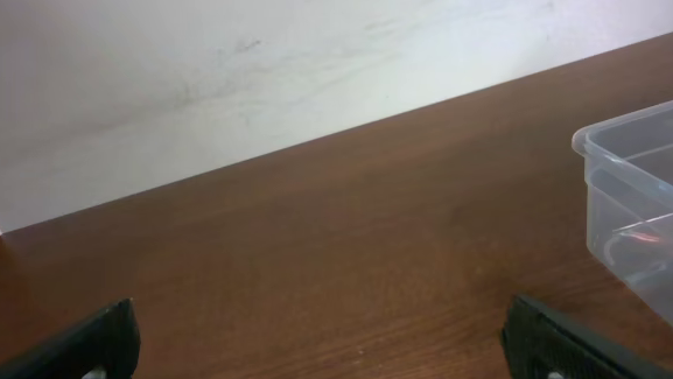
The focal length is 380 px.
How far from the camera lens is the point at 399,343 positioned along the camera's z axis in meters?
0.28

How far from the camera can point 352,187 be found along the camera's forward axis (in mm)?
472

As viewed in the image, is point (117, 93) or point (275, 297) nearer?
point (275, 297)

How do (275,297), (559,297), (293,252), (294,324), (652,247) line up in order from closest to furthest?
(652,247) → (559,297) → (294,324) → (275,297) → (293,252)

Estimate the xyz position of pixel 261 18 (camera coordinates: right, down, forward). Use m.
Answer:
(-0.106, -0.244, 0.529)

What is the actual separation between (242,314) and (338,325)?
94 mm

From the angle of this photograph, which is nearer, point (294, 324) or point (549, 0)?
point (294, 324)

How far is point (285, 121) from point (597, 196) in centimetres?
44.4

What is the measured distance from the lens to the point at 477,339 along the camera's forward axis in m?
0.26

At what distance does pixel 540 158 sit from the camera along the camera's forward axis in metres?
0.42

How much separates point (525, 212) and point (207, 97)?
0.46m

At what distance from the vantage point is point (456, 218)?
0.37 m

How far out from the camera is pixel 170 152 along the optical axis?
1.990 feet

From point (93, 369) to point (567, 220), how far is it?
359 millimetres

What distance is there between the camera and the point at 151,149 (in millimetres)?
602

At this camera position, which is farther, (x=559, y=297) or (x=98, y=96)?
(x=98, y=96)

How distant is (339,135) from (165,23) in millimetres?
301

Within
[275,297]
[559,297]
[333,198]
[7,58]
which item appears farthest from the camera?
[7,58]

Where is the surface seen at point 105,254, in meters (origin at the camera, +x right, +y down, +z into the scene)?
(-0.306, 0.087, 0.489)

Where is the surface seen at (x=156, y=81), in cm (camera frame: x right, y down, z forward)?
(-26.9, -16.2, 55.3)

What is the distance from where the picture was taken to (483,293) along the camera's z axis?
29.5cm

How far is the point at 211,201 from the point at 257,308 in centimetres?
24.0

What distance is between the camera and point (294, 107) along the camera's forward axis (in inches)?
23.46
